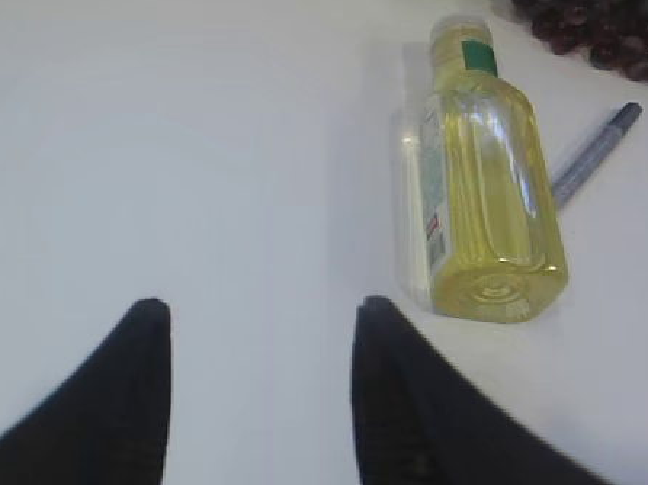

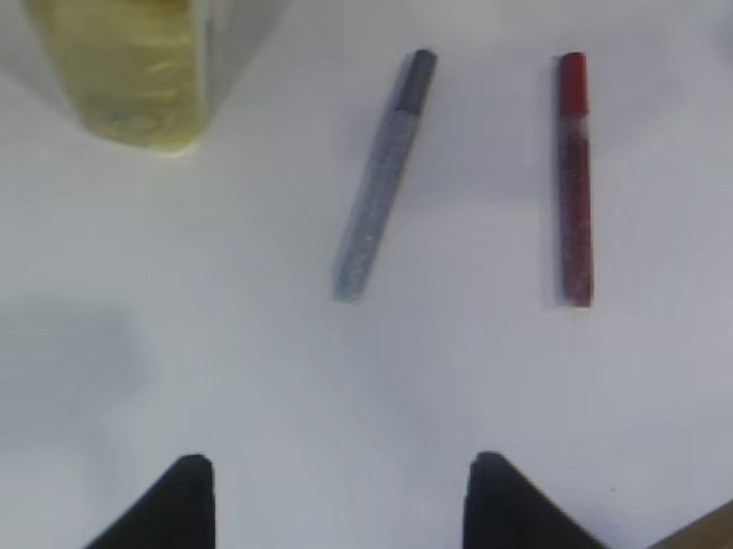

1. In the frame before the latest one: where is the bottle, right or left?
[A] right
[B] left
[A]
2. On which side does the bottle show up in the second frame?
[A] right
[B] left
[B]
